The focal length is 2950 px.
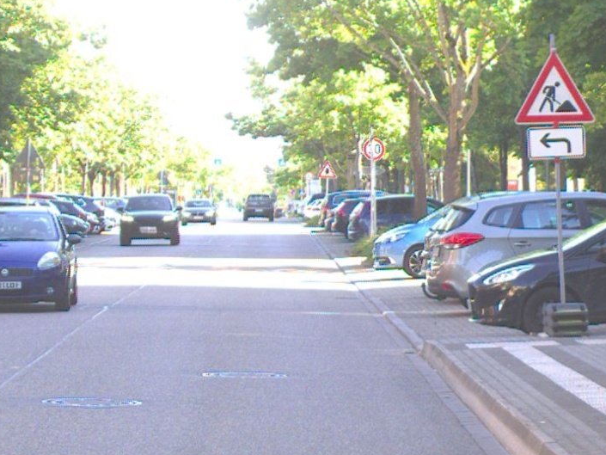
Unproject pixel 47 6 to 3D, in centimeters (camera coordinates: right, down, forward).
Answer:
(-625, -538, 7215)

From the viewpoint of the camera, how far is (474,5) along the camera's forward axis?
68.9 meters

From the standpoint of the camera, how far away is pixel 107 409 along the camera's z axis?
856 inches

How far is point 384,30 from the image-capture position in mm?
68417

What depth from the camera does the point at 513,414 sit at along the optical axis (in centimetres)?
2146

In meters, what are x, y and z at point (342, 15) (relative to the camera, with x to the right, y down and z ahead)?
(0.99, -5.21, 72.89)

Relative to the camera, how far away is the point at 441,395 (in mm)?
24307

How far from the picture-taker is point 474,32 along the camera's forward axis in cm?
6647

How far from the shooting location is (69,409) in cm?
2169

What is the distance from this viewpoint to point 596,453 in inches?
659

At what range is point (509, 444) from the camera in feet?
64.8
